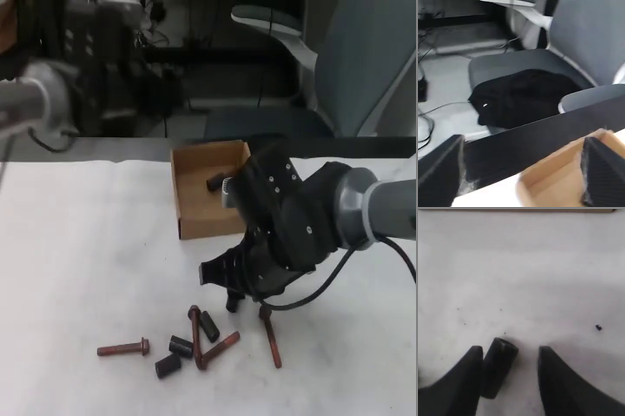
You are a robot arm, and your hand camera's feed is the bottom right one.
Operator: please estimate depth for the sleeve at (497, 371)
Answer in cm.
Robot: Around 13.2 cm.
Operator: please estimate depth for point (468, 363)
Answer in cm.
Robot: Around 9.4 cm.
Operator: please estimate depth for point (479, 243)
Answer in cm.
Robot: Around 16.0 cm.
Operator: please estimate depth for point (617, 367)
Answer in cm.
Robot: Around 14.3 cm.
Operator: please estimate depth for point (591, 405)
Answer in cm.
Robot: Around 6.9 cm.
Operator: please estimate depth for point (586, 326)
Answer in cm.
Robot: Around 14.8 cm.
